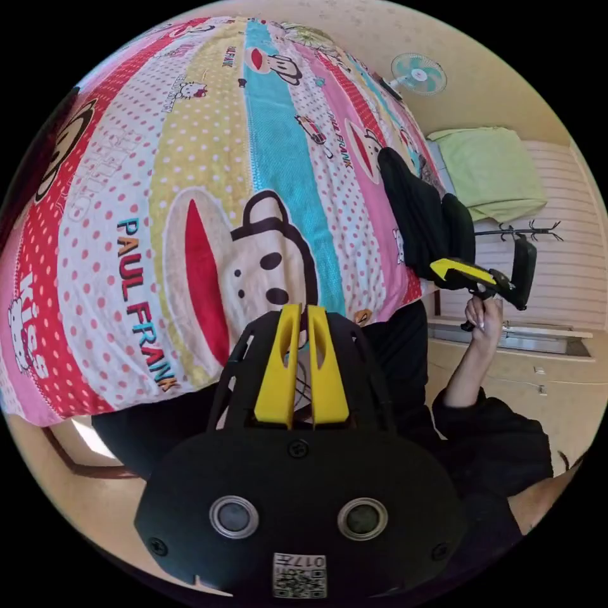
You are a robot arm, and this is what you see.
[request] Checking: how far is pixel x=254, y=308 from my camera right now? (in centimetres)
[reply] 19.9cm.
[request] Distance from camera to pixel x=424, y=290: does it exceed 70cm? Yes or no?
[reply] No.
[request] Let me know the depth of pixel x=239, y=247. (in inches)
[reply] 7.3in.
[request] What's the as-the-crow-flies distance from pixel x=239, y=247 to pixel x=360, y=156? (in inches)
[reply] 15.8in.
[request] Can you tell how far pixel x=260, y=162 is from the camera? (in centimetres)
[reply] 19.3cm.
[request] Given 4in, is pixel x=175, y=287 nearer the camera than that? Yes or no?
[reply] No.
